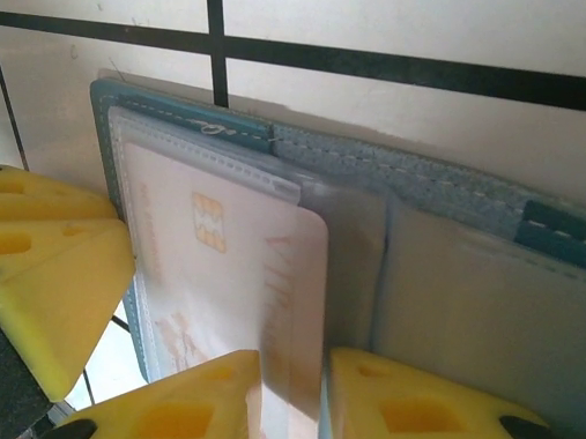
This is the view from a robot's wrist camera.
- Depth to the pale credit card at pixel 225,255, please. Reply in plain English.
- Depth: 9.6cm.
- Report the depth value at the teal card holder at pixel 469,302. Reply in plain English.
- That's 7.2cm.
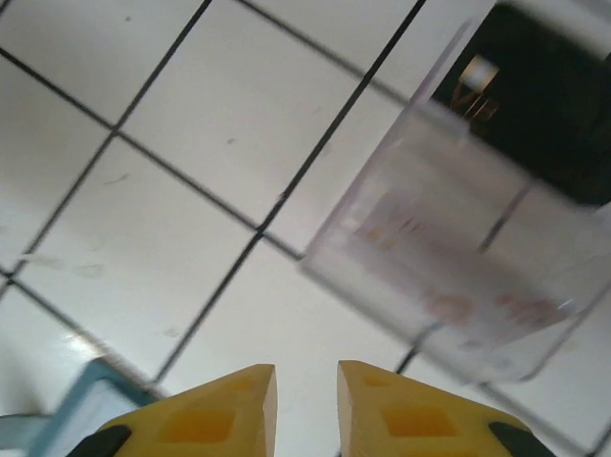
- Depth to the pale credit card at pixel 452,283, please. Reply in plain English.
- Depth: 20.5cm.
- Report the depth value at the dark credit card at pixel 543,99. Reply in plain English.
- That's 15.1cm.
